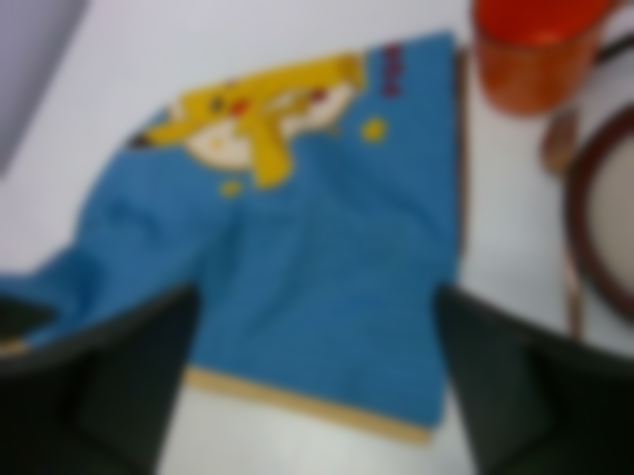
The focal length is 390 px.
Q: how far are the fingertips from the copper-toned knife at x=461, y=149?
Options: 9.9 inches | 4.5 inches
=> 9.9 inches
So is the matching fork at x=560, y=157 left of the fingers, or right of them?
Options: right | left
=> right
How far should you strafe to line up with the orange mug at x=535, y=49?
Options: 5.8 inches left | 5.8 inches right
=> 5.8 inches right
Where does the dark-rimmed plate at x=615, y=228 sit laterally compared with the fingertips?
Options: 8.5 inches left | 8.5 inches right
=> 8.5 inches right
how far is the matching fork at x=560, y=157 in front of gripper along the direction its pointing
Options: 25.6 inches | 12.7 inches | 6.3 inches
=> 6.3 inches
